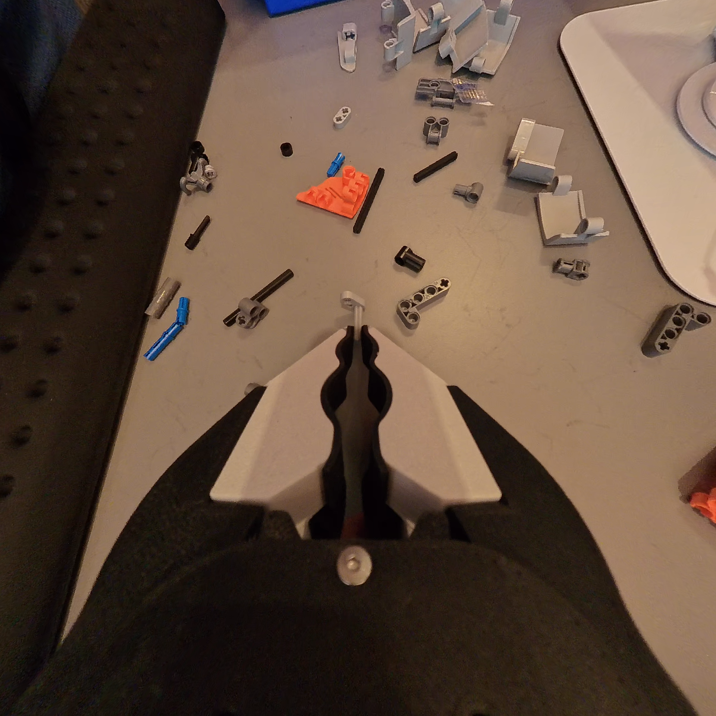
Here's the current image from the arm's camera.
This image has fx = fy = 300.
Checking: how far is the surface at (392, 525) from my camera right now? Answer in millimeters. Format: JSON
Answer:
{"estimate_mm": 135}
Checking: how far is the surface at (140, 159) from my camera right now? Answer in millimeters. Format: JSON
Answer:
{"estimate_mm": 179}
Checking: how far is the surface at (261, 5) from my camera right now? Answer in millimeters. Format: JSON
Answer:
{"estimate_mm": 241}
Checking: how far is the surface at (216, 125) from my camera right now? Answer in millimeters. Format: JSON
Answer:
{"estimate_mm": 208}
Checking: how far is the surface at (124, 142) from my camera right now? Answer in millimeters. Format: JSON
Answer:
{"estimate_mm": 181}
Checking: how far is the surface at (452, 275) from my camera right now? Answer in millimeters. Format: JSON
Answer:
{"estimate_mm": 167}
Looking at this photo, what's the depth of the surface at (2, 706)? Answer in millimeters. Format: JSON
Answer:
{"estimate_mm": 114}
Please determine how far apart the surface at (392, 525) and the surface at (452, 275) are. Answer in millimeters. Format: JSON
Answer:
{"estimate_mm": 131}
